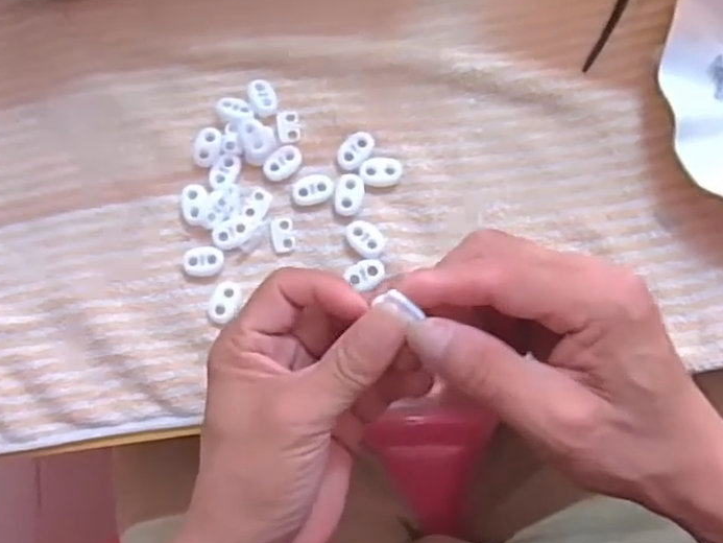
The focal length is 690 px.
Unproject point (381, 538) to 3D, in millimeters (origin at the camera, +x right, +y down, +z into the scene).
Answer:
(11, 175, 468)

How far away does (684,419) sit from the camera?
260 mm

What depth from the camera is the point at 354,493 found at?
46.6 cm

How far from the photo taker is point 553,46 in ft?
1.275

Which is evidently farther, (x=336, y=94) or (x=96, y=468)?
(x=96, y=468)

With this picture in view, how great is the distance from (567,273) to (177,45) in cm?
25.7

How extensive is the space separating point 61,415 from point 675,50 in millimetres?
367

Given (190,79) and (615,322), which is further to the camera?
(190,79)

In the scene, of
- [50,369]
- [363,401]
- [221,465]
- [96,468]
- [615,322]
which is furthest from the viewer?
[96,468]

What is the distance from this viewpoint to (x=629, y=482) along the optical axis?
253mm

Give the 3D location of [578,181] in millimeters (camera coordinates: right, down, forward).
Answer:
(112, -48, 376)

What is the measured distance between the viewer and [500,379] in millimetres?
260

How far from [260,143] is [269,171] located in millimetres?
16

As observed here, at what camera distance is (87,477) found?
2.637 feet

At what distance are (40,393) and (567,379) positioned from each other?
259 mm

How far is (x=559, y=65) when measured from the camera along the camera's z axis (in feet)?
1.263

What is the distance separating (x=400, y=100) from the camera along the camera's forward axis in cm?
38.2

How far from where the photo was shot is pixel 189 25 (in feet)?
1.277

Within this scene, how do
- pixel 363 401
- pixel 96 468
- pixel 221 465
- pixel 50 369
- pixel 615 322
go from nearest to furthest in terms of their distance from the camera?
pixel 615 322 < pixel 221 465 < pixel 363 401 < pixel 50 369 < pixel 96 468

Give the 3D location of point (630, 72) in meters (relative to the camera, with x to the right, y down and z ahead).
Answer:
(0.142, -0.107, 0.382)

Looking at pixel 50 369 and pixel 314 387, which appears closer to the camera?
pixel 314 387

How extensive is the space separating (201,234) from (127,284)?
0.049 m

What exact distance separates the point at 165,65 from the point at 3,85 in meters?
0.094
